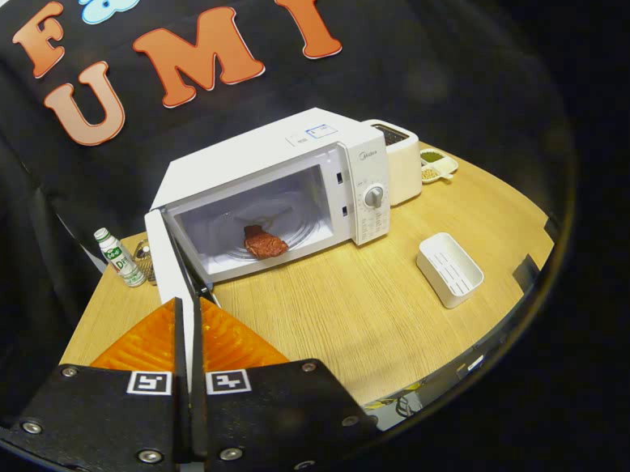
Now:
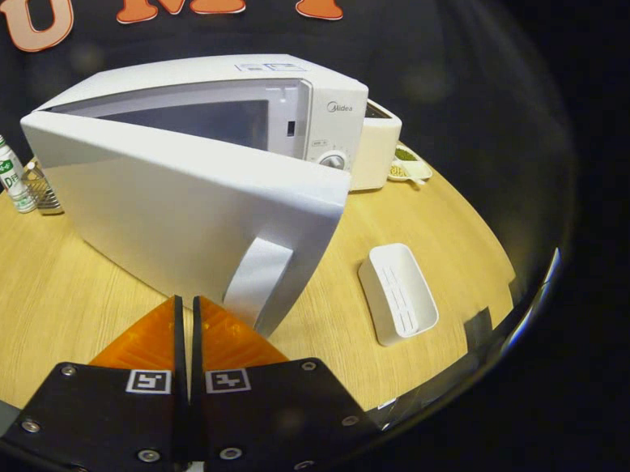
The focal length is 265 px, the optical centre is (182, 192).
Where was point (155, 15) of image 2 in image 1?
[195, 95]
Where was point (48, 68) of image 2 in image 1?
[110, 156]
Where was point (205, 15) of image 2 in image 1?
[235, 84]
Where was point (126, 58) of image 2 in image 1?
[182, 137]
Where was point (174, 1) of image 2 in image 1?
[206, 77]
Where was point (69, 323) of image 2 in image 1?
hidden
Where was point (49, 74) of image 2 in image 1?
[114, 162]
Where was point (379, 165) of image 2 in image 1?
[412, 177]
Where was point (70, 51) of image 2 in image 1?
[126, 138]
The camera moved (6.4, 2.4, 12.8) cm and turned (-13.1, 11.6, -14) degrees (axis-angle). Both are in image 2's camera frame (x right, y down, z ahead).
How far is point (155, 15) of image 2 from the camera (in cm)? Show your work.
In image 1: (195, 95)
Lens distortion: too large to triangulate
Depth ~ 55.4 cm
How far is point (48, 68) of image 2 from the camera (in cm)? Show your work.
In image 1: (110, 156)
Lens distortion: too large to triangulate
Depth ~ 67.4 cm
